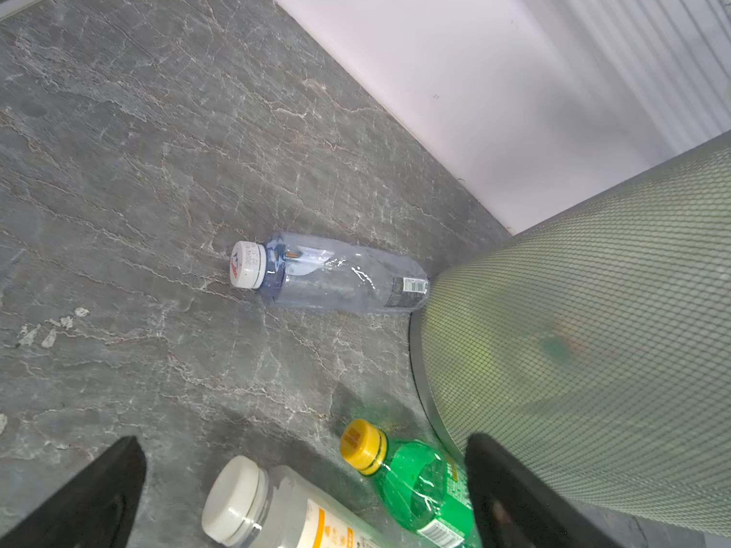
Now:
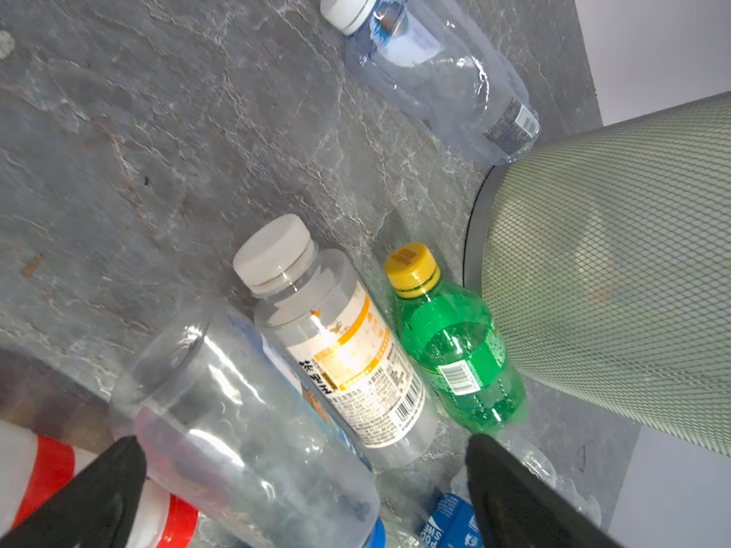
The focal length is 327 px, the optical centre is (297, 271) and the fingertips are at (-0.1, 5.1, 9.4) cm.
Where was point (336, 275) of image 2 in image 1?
[288, 501]
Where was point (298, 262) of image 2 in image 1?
[255, 501]
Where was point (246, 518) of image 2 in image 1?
out of view
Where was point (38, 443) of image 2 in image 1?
out of view
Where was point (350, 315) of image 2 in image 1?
[308, 539]
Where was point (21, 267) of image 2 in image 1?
out of view
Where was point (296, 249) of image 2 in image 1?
[248, 495]
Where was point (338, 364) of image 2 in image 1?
out of view
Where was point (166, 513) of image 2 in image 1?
out of view
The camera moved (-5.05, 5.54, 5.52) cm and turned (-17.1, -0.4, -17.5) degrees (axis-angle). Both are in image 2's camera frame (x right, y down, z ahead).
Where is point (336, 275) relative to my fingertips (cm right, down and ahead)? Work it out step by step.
Same point in image 1: (288, 501)
Lens distortion: small, but non-square pixels can throw off triangulation
Depth ≈ 15.6 cm
Right of the camera = (x − centre x) × depth ÷ focal length = (336 − 297) × 15.6 ÷ 327 = 1.9 cm
Down from the camera = (y − centre y) × depth ÷ focal length = (275 − 271) × 15.6 ÷ 327 = 0.2 cm
From the fingertips = (right, down, depth) − fingertips = (1.9, 0.2, 15.6) − (-0.1, 5.1, 9.4) = (2.0, -4.9, 6.2) cm
Between the fingers? no
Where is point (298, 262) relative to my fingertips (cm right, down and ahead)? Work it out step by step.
Same point in image 1: (255, 501)
Lens distortion: small, but non-square pixels can throw off triangulation
Depth ≈ 15.2 cm
Right of the camera = (x − centre x) × depth ÷ focal length = (298 − 297) × 15.2 ÷ 327 = 0.0 cm
Down from the camera = (y − centre y) × depth ÷ focal length = (262 − 271) × 15.2 ÷ 327 = -0.4 cm
From the fingertips = (right, down, depth) − fingertips = (0.0, -0.4, 15.2) − (-0.1, 5.1, 9.4) = (0.1, -5.5, 5.8) cm
Between the fingers? no
